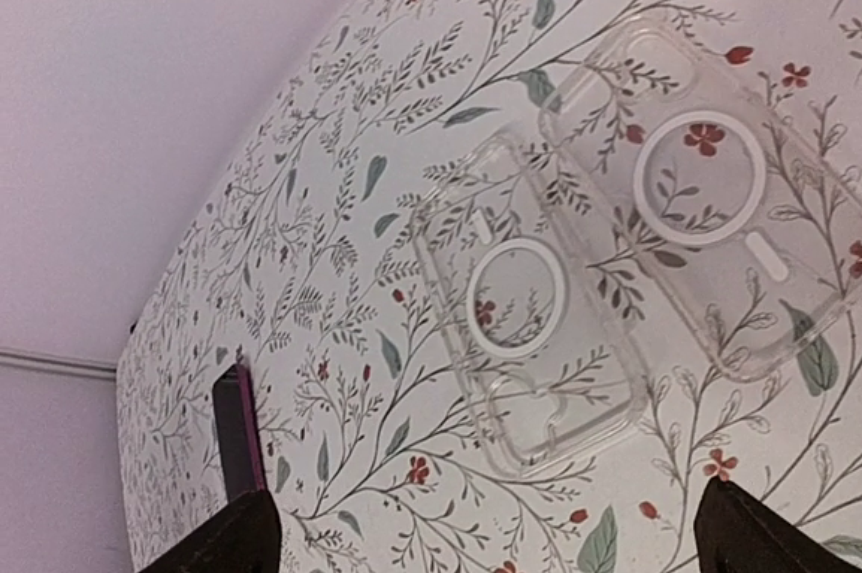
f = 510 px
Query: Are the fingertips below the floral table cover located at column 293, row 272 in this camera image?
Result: Yes.
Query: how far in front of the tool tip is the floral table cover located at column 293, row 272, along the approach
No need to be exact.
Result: The floral table cover is 0.27 metres ahead.
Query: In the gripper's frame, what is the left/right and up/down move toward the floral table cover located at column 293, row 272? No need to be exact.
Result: Move 0.14 metres to the left and 0.07 metres down.
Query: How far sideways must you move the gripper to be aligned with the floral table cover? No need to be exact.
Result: Maybe 0.14 metres to the left.
